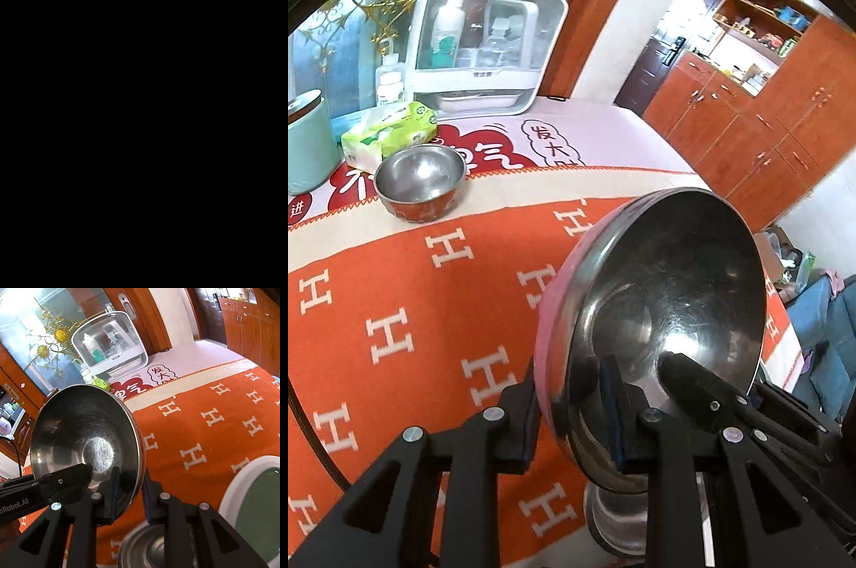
please estimate depth for the spot at pixel <147, 369>
[A] 52.6 cm
[B] 294.2 cm
[C] 165.7 cm
[D] 93.3 cm
[A] 52.6 cm
How far is the spot at pixel <230, 469> away from the spot at pixel <147, 369>?
[A] 16.3 cm
[B] 23.4 cm
[C] 48.2 cm
[D] 33.6 cm
[C] 48.2 cm
depth from camera for the spot at pixel <187, 371>
[A] 42.6 cm
[B] 73.5 cm
[A] 42.6 cm
Give me the range from the camera to the spot at pixel <97, 462>.
[A] 14.8 cm
[B] 8.1 cm
[A] 14.8 cm
Please report the distance between the lens and the spot at pixel <233, 488>.
[A] 10.5 cm
[B] 16.2 cm
[C] 6.9 cm
[B] 16.2 cm
